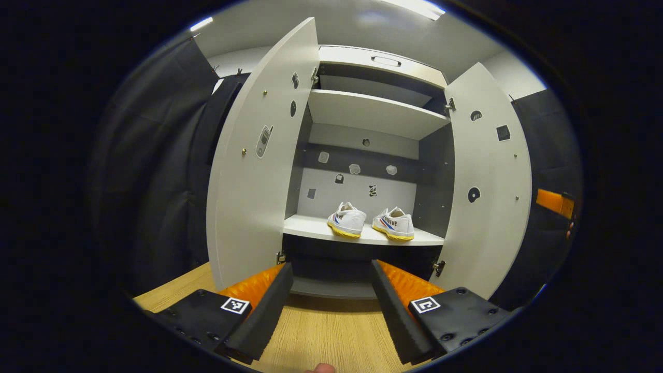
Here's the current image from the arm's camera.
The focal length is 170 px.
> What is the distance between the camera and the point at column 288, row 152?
approximately 0.353 m
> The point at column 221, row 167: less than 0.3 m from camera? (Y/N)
Y
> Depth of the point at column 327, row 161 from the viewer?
approximately 0.682 m
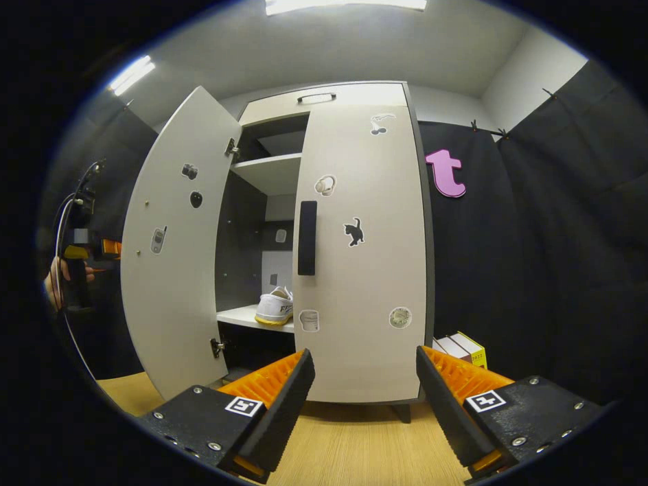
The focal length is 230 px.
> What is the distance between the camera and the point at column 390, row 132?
approximately 0.433 m
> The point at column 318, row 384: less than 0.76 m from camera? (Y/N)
Y
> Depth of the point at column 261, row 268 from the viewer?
approximately 0.784 m
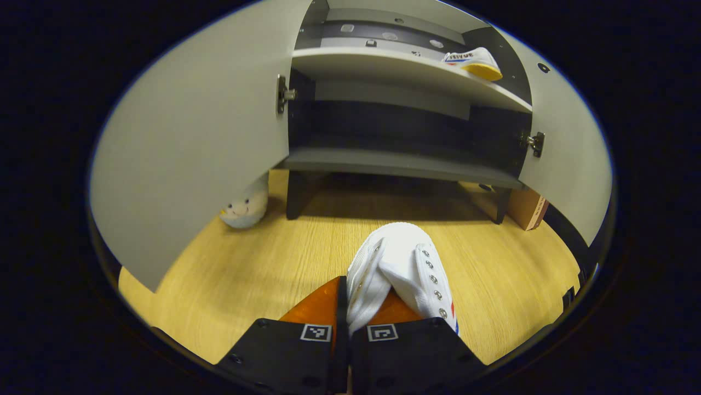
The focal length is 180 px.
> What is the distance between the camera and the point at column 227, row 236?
approximately 0.254 m
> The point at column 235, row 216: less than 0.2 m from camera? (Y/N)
N
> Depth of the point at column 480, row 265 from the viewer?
approximately 0.218 m
